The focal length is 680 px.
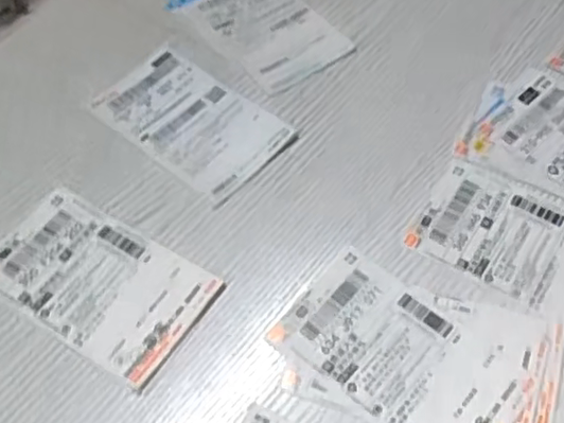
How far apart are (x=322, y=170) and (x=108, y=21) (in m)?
0.209

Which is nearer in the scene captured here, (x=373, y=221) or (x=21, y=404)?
(x=21, y=404)

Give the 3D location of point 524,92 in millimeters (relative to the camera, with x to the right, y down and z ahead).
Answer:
(166, -81, 460)

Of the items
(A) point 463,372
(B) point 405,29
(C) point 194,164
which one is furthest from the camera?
(B) point 405,29

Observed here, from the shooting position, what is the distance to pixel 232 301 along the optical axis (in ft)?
1.279

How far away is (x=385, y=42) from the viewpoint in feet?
1.629

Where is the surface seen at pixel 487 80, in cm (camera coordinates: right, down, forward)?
(14.3, -9.1, 46.9)

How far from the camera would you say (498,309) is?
37.3 centimetres

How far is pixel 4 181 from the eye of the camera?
1.464 ft

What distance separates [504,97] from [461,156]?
6.1cm

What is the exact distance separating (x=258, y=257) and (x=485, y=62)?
220 millimetres

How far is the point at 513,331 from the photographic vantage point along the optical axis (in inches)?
14.34

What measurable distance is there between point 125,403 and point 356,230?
162 mm

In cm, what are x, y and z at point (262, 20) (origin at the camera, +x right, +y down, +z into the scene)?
(-1.4, -14.2, 51.6)

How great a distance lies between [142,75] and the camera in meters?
0.496

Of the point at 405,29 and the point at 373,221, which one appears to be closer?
the point at 373,221

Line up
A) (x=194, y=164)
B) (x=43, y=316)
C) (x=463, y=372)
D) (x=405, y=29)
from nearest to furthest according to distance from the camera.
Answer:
(x=463, y=372), (x=43, y=316), (x=194, y=164), (x=405, y=29)

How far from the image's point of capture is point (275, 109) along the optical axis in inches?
18.34

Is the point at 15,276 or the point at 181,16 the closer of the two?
the point at 15,276

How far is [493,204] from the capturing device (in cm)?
41.2

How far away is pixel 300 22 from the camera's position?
515 mm

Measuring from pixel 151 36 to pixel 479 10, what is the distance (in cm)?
24.6

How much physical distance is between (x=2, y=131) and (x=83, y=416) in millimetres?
209
